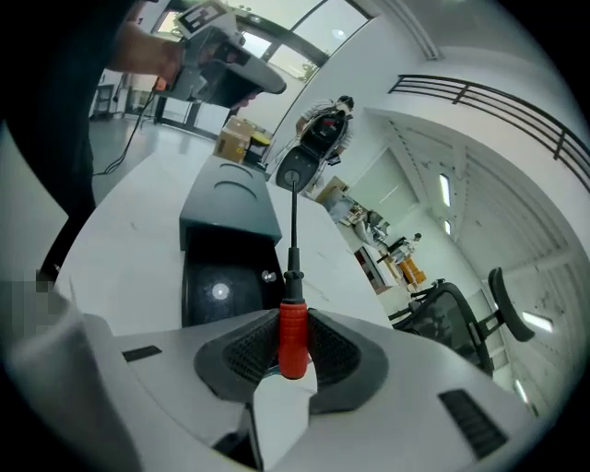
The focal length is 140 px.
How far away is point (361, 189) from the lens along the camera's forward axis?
3660mm

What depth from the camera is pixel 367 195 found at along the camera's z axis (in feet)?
12.719

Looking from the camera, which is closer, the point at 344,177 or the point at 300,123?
the point at 300,123

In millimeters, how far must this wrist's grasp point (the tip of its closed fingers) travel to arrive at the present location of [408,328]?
838

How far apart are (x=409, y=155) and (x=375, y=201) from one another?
172.3cm

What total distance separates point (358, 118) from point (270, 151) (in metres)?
1.982

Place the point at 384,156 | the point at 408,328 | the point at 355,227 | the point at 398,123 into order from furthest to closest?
the point at 355,227, the point at 384,156, the point at 398,123, the point at 408,328

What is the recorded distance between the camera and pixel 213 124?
2084 millimetres

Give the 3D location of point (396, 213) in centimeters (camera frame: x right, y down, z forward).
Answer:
(394.2, -92.8, 467.2)

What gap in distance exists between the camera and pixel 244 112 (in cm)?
207.8

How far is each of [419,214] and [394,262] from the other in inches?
116.20

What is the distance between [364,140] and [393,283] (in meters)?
3.013

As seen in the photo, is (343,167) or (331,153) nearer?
(331,153)

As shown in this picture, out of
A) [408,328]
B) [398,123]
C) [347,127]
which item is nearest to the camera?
[408,328]

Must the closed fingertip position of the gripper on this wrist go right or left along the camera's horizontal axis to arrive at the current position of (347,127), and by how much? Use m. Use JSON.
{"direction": "right", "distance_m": 0.450}

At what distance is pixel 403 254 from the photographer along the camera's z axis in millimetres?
3515

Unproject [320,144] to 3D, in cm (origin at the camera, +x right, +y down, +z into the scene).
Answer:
(21.9, -81.4, 107.6)

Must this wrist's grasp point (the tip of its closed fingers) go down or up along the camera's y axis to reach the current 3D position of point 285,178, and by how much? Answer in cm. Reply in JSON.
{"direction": "up", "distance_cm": 60.0}

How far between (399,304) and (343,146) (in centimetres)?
408.8

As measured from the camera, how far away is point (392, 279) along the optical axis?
1540mm

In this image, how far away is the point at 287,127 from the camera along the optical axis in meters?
2.306

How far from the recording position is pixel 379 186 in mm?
3647

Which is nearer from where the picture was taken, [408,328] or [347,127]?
[408,328]

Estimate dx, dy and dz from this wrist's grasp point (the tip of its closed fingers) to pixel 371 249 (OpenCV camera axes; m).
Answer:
(1.020, 0.109, 1.619)

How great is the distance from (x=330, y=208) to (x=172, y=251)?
3668 millimetres

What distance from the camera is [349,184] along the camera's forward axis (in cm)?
348.4

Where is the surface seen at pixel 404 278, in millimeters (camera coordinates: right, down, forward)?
(4454, 1704, 4723)
